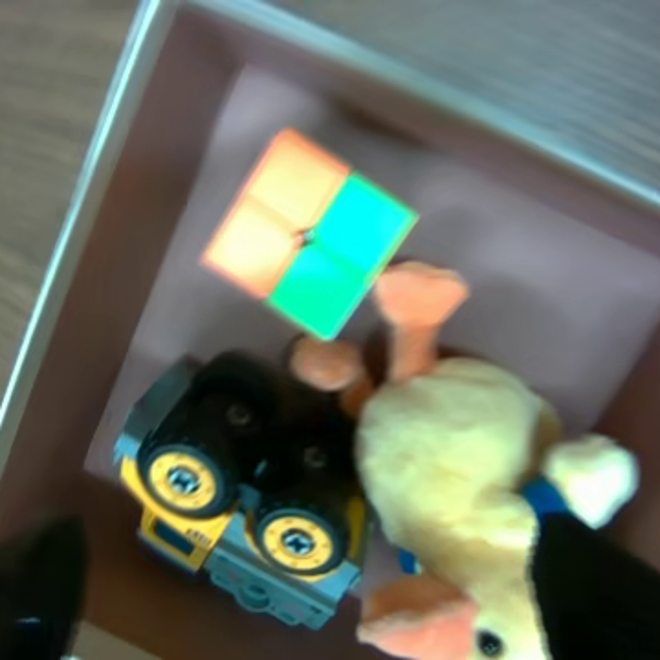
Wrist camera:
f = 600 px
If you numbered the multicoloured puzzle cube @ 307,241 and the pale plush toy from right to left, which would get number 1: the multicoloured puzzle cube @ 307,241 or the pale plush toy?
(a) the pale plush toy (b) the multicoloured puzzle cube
(a) the pale plush toy
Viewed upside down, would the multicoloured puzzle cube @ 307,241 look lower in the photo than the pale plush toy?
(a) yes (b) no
(a) yes
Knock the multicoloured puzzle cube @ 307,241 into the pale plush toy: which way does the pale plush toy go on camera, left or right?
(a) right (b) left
(a) right
